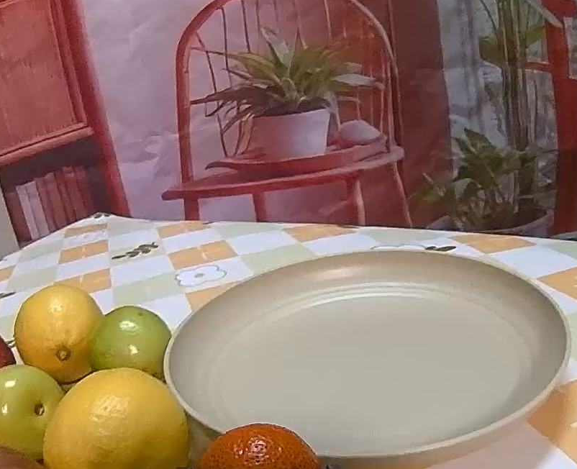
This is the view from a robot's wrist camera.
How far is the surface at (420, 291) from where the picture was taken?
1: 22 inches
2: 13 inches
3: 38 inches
2
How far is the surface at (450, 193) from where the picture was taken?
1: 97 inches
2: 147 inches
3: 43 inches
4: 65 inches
3
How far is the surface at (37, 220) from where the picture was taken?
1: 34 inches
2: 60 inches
1
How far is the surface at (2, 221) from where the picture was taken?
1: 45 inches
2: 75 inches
1
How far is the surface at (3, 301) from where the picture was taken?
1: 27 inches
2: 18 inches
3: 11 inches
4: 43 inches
2
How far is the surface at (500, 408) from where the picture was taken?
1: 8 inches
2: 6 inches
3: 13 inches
1
